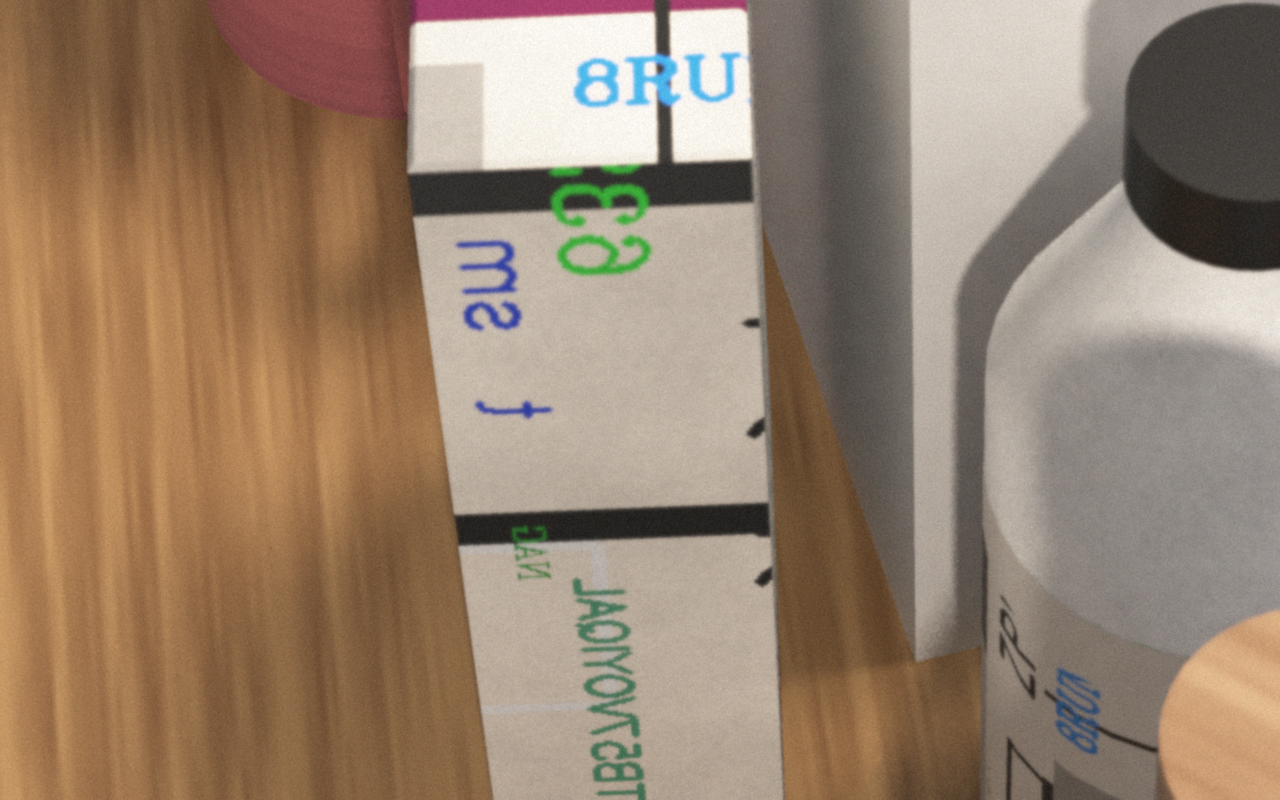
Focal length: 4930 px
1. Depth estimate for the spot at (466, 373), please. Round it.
Maybe 0.60 m.
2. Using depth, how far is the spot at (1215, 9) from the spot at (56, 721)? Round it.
They're about 0.24 m apart.
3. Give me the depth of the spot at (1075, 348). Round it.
Approximately 0.59 m.
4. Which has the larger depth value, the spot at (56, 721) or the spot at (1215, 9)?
The spot at (56, 721) is further.
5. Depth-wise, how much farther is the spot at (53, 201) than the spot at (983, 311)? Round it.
The gap is 0.13 m.
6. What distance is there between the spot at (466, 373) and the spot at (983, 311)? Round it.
0.10 m
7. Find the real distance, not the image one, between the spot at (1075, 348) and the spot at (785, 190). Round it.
The distance is about 0.16 m.
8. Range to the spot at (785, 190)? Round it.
Roughly 0.75 m.
